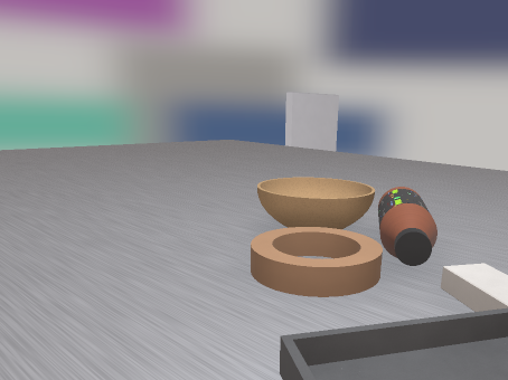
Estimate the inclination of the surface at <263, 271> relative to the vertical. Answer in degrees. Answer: 0°
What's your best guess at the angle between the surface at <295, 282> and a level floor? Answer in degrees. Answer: 90°
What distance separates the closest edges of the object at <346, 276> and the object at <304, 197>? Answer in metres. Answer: 0.018 metres
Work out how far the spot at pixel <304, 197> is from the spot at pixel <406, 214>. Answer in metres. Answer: 0.103 metres
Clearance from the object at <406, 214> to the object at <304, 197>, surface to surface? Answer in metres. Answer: 0.009 metres
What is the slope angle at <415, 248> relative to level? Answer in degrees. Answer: 90°
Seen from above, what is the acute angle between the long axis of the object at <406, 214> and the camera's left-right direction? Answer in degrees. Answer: 76°
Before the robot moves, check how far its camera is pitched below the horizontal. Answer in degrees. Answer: 11°
